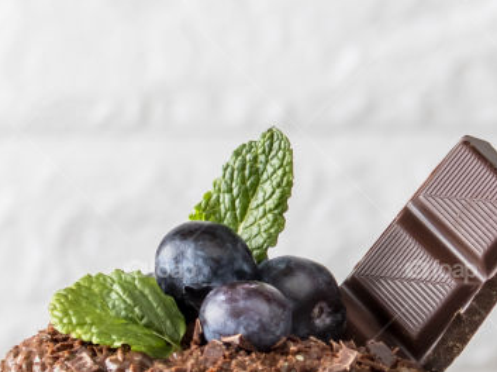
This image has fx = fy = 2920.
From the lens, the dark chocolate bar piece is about 57.1 centimetres away.
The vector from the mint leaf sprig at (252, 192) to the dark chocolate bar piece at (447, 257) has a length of 4.6 centimetres.
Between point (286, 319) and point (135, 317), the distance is 3.0 centimetres.
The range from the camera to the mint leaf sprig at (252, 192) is 59.2 centimetres.
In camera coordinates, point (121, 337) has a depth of 53.6 centimetres.
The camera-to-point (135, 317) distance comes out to 54.4 centimetres.
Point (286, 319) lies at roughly 53.6 centimetres from the camera.
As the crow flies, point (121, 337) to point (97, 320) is 0.6 centimetres.
